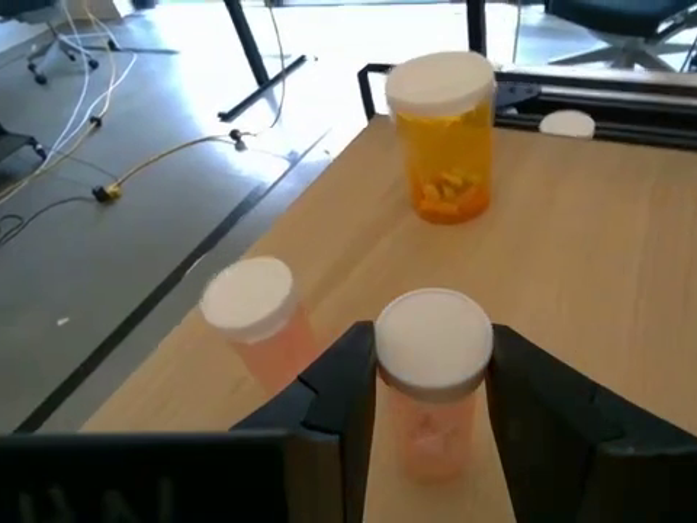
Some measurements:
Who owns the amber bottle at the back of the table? I can't tell from the photo.
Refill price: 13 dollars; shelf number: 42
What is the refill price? 13 dollars
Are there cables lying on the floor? Yes, there are.
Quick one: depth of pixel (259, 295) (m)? Maybe 0.135 m.
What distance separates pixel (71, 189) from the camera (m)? Looks like 2.637 m.
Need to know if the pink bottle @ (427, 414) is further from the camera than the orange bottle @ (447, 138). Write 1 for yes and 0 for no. 0
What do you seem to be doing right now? I seem to be gripping or reaching around a white-capped pill bottle on the table.
